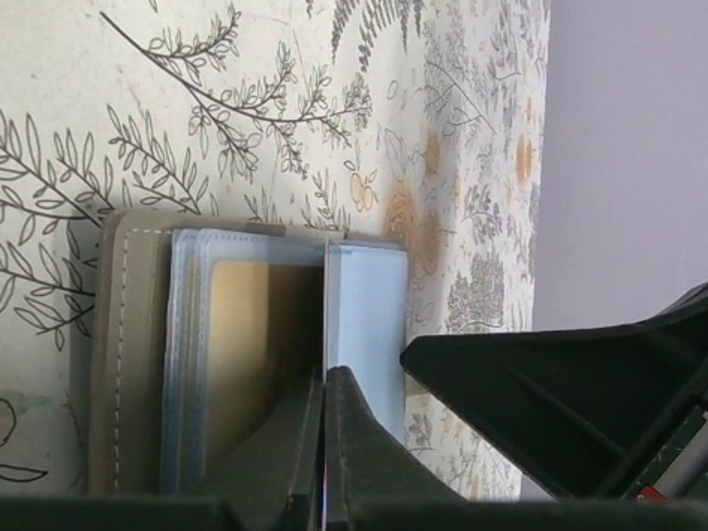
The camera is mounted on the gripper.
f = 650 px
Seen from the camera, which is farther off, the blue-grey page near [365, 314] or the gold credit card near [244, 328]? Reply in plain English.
The blue-grey page is more distant.
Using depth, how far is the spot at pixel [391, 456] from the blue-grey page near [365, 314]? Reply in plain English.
About 110 mm.
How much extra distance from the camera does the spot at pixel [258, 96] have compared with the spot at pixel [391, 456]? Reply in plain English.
That's about 64 mm.
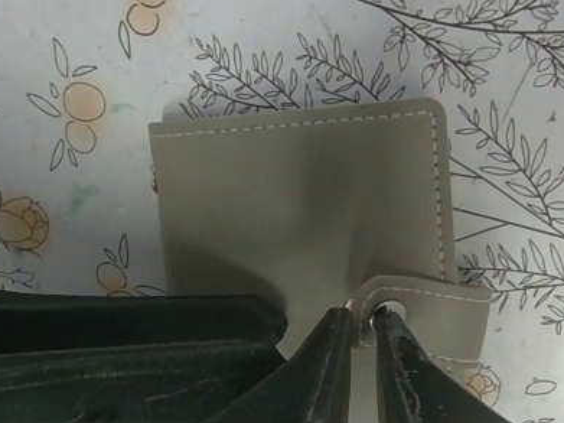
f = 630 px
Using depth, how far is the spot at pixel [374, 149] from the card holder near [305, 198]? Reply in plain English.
About 21 mm.
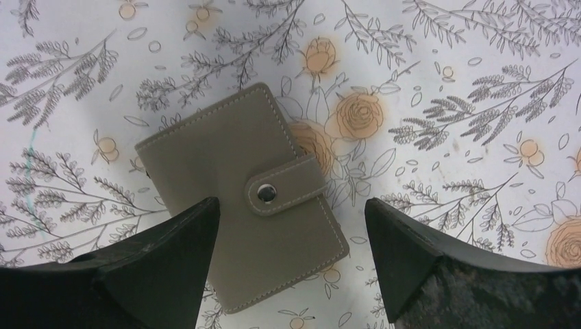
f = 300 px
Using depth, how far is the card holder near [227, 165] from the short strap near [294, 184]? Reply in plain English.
About 35 mm.
